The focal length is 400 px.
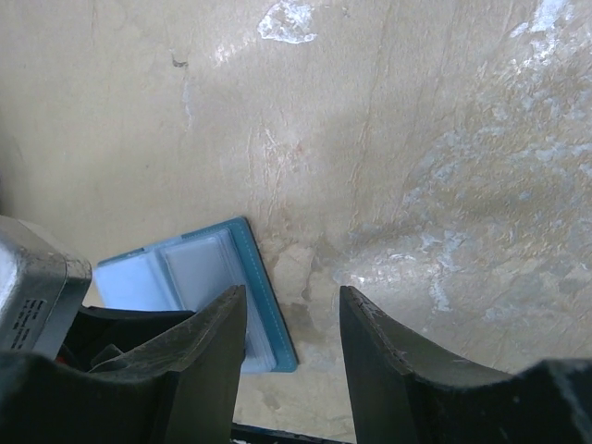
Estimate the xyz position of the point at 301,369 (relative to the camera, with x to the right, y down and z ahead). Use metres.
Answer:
(0.003, 0.095, 0.257)

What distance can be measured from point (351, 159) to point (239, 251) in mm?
94

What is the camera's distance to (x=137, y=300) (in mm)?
303

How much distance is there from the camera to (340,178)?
0.678ft

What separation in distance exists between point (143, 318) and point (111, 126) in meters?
0.146

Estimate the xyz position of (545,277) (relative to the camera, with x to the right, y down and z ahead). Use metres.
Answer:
(0.106, 0.023, 0.169)

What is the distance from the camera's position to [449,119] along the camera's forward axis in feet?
0.565

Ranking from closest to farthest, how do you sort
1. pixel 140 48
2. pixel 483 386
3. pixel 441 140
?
pixel 483 386 < pixel 441 140 < pixel 140 48

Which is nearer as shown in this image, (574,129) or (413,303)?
(574,129)

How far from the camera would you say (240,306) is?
124mm

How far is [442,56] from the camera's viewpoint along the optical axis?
167mm

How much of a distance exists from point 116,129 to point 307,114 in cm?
15.7

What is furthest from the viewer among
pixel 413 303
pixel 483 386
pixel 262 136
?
pixel 262 136

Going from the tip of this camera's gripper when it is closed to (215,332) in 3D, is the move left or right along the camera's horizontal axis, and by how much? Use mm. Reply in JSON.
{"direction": "left", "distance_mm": 17}

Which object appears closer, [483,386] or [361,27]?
[483,386]

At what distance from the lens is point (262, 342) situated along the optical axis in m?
0.256

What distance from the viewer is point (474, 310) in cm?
18.9

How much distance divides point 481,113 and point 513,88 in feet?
0.047

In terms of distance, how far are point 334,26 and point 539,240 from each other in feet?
0.431

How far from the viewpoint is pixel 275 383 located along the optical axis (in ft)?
0.897

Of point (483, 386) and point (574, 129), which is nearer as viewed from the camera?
point (483, 386)

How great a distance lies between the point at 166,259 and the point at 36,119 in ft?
0.583

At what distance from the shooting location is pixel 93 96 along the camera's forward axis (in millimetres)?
291

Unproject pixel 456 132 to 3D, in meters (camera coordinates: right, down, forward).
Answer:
(0.069, -0.038, 0.172)

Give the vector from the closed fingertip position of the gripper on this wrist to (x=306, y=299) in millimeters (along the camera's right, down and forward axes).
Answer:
(8, 18, 91)

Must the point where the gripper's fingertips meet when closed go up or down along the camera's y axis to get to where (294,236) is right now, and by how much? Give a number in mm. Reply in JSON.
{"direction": "up", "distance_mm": 20}

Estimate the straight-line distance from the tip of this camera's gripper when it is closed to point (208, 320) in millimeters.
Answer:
50
